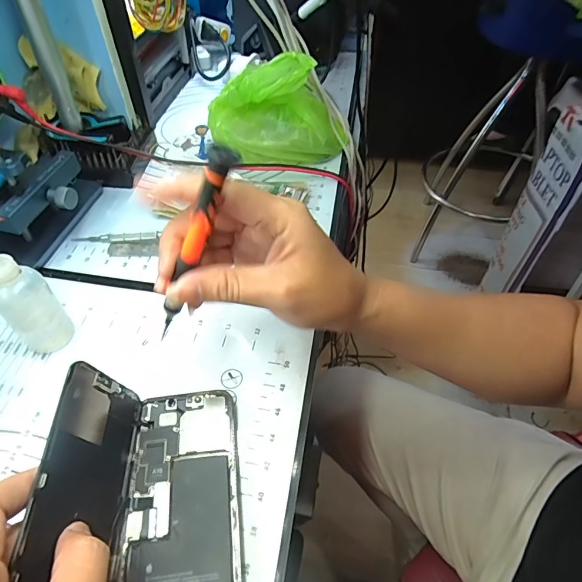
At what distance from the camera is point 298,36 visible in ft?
1.544

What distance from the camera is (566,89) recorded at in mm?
1271

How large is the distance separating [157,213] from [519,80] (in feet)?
3.716

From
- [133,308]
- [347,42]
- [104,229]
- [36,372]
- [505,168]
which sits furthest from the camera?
[505,168]

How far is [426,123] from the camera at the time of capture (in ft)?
4.548

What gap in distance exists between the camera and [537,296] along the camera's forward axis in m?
0.350

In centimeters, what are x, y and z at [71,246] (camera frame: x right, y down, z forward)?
(-22.2, -4.4, 40.9)

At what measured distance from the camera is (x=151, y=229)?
42.0 cm

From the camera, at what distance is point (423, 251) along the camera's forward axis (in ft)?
4.756

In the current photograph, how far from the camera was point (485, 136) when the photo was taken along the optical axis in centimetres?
142.7

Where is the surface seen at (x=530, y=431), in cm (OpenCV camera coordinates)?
(29.9, 17.5, 51.6)

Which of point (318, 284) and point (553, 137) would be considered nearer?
point (318, 284)

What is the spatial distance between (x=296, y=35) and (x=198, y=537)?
19.61 inches

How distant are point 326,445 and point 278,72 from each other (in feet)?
1.653

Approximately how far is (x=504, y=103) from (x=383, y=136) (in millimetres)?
413

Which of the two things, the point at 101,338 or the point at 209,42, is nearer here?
the point at 101,338

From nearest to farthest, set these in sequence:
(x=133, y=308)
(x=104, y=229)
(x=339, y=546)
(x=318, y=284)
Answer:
(x=318, y=284) → (x=133, y=308) → (x=104, y=229) → (x=339, y=546)

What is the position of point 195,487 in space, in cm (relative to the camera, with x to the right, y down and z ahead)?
(-6.1, 12.6, 25.9)

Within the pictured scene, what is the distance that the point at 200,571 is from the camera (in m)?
0.231

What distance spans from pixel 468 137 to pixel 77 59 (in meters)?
1.289

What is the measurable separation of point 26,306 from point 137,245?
133 mm

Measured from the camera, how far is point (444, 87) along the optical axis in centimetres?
116.2

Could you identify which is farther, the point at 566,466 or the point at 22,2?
the point at 566,466
